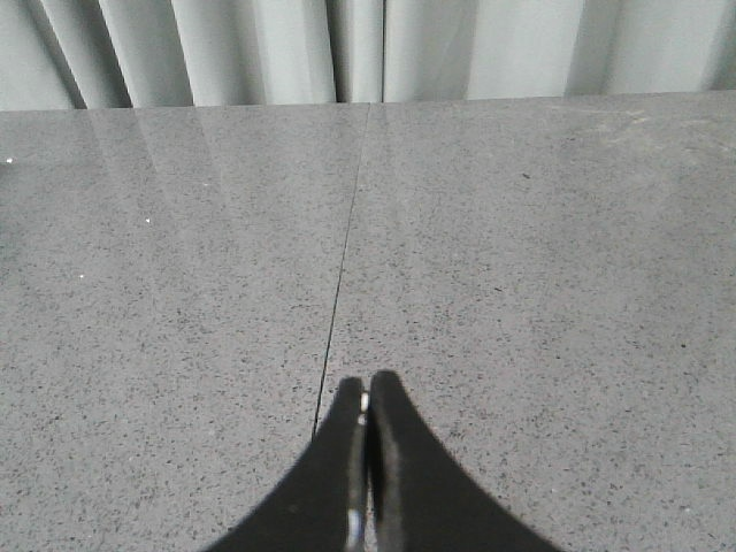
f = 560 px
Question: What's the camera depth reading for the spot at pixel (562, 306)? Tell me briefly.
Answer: 411 mm, roughly.

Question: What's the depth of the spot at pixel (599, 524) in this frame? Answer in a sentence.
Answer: The spot at pixel (599, 524) sits about 288 mm away.

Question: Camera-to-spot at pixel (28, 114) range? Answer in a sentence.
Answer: The spot at pixel (28, 114) sits about 756 mm away.

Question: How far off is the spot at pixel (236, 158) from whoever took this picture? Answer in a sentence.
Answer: The depth is 627 mm.

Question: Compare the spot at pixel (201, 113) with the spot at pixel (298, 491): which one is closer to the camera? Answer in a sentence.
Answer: The nearer one is the spot at pixel (298, 491).

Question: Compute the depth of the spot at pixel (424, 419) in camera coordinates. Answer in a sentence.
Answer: I'd say 344 mm.

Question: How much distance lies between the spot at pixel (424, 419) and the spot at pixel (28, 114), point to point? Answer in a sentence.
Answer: The distance is about 697 mm.

